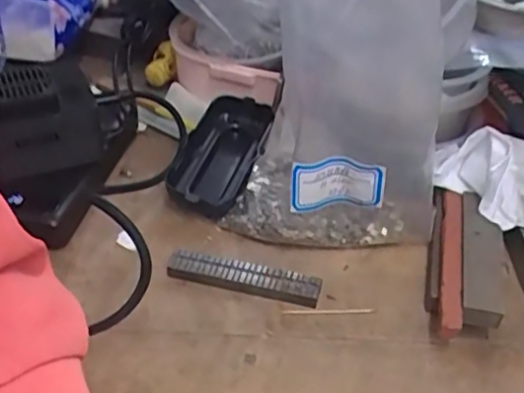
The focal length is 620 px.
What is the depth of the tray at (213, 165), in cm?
46.0
